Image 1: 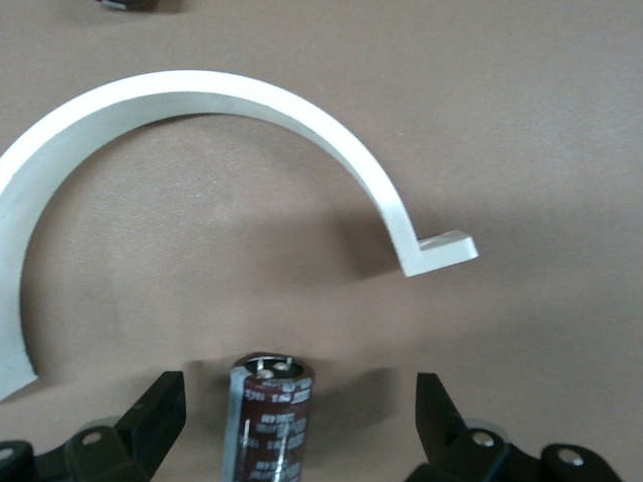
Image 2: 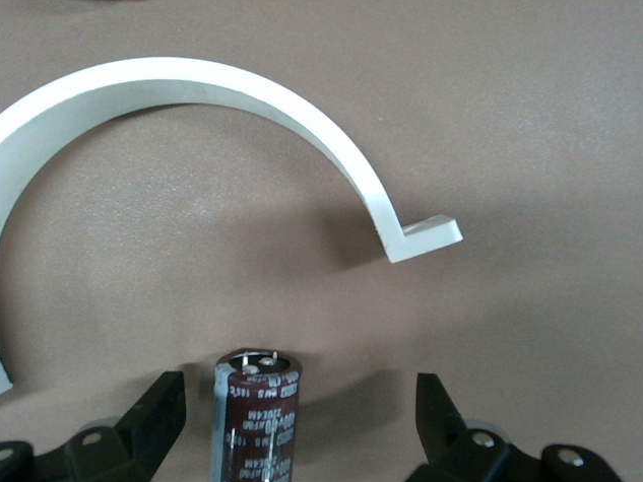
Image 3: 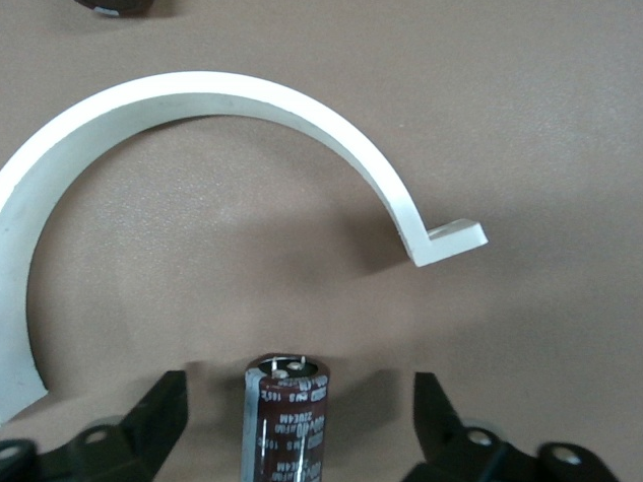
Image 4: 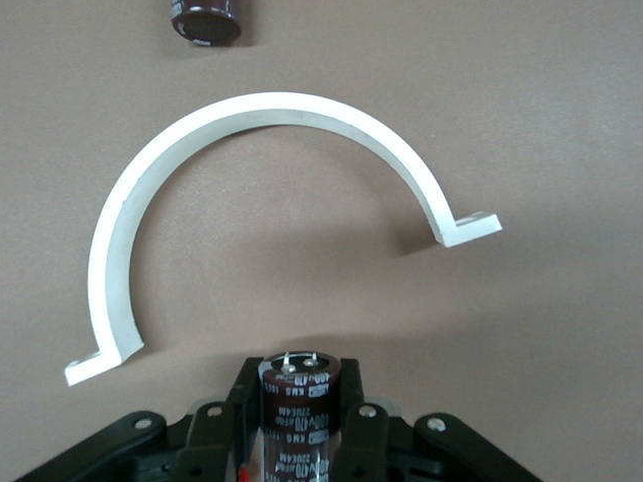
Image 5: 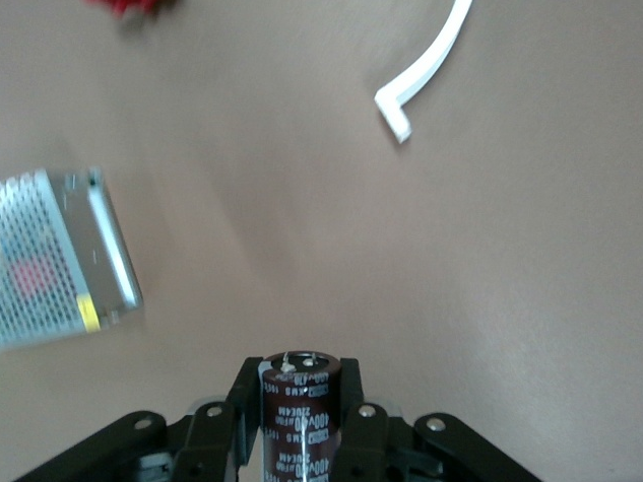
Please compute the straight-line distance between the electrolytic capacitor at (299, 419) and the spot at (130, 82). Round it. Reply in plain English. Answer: Around 24 centimeters, point to point.
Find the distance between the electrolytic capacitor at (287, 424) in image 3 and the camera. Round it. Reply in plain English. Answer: Somewhere near 13 centimeters.
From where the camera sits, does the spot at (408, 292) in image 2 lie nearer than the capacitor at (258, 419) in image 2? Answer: No
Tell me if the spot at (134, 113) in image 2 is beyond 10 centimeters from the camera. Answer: Yes
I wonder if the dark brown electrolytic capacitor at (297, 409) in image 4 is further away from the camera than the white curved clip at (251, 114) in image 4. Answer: No
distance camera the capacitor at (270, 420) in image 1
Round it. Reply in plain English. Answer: Around 13 centimeters.
